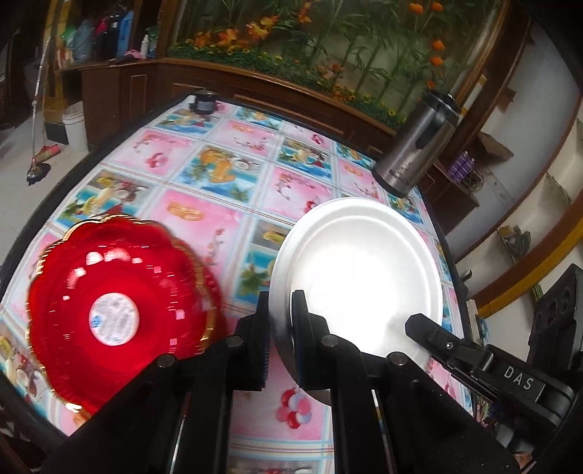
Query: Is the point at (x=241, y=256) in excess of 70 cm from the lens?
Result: No
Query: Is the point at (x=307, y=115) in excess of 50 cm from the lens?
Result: Yes
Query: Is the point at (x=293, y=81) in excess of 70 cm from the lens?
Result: Yes
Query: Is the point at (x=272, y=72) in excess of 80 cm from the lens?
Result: Yes
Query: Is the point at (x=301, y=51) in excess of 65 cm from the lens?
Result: Yes
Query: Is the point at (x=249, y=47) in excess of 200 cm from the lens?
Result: No
